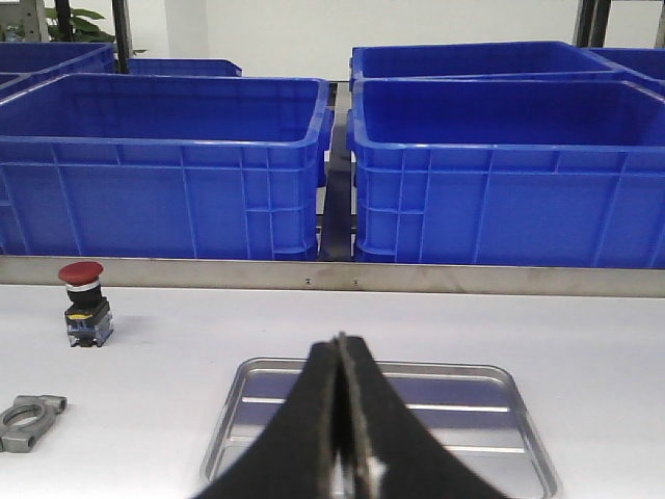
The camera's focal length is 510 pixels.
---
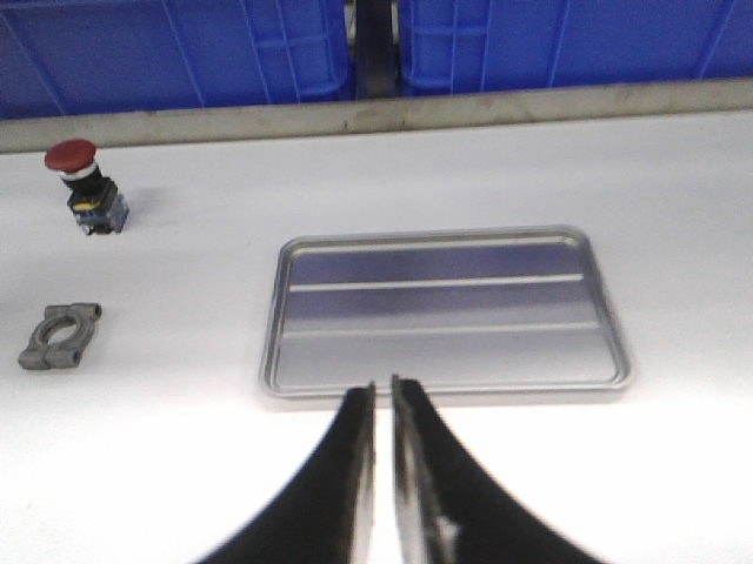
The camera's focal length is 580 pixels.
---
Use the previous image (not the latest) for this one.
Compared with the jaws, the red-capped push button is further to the left in the image.
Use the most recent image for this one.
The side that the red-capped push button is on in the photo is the left.
